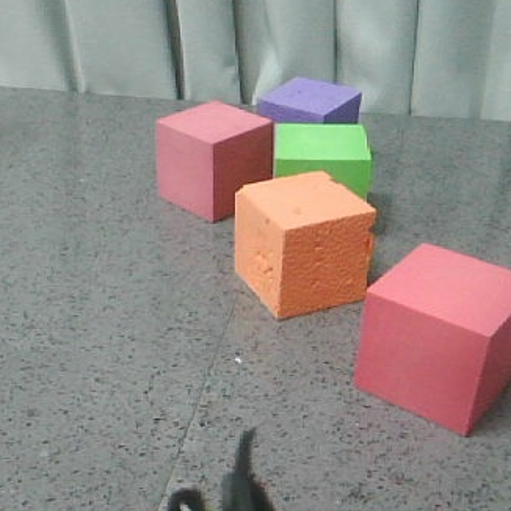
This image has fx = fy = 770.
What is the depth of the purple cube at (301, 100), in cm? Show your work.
Real size ~ 7.6 cm
Edges: (261, 98), (359, 103)
Size in the image = sqrt((359 - 261)**2 + (103 - 98)**2) = 98 px
Distance from the camera = focal length * real size / size in the image = 770 * 7.6 / 98 = 59.7 cm
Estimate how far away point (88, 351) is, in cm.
43.0
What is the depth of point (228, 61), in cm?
73.7
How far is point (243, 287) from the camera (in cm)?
48.3
